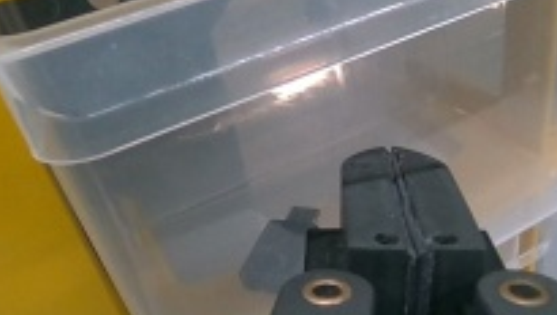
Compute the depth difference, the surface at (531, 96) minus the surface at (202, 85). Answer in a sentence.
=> It's 7.5 cm farther away.
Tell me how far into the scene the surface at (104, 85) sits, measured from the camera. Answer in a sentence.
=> It's roughly 6.6 cm from the lens.
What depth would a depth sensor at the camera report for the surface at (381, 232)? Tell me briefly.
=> Estimated at 8.5 cm.
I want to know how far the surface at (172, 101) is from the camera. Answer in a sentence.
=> I'd estimate 7.0 cm.
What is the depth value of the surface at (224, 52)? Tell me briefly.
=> 7.1 cm from the camera.
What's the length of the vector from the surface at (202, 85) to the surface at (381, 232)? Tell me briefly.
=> Just about 3.4 cm.
